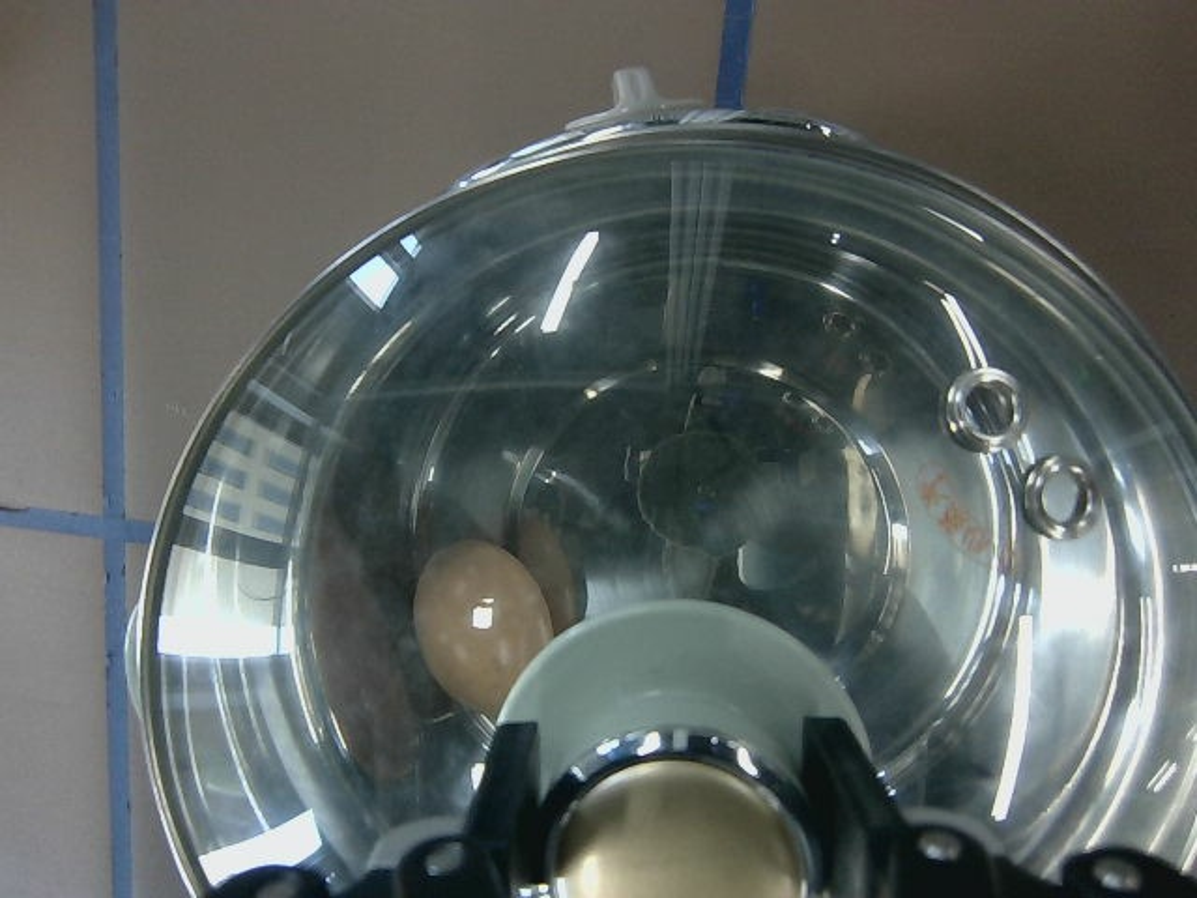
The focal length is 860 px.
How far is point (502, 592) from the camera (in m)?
0.269
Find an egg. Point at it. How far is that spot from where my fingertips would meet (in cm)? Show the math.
Where the fingertips would meet: pixel (668, 768), depth ~ 16.0 cm
Egg: pixel (479, 612), depth ~ 26.8 cm
Forward = object depth - fingertip depth = 26.8 - 16.0 = 10.8 cm
Right of the fingertips ~ -5.1 cm
Down from the fingertips ~ -0.8 cm
Distance = sqrt(forward**2 + right**2 + down**2) = sqrt(10.8**2 + (-5.1)**2 + (-0.8)**2) = 12.0 cm
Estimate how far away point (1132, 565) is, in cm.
20.2
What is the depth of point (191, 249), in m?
0.341
